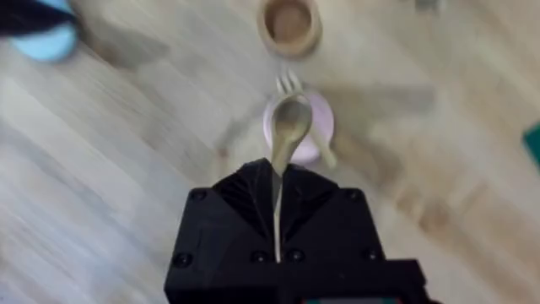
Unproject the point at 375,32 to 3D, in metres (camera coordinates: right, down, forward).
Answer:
(0.112, -0.126, 0.338)

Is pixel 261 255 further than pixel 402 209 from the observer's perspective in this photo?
No

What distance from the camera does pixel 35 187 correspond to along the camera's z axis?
38.8 cm

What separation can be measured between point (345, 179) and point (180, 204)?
0.202m

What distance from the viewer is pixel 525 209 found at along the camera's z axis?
0.356 metres

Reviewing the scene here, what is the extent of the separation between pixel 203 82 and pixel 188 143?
0.247ft

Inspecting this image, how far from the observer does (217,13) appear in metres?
0.343

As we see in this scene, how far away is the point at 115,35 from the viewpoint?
354 millimetres

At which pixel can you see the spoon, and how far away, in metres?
(288, 127), 0.199 metres

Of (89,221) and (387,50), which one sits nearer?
(387,50)

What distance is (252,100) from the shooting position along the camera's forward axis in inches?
14.05

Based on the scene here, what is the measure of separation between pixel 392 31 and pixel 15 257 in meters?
0.545

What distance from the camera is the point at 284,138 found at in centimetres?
20.0

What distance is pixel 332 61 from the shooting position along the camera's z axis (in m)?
0.345

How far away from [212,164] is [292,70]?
14.5cm

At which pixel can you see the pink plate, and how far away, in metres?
(320, 127), 0.348 metres

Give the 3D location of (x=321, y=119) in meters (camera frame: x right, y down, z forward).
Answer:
(0.054, -0.032, 0.346)

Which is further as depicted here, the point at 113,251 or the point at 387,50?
the point at 113,251

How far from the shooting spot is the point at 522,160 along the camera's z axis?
1.145ft
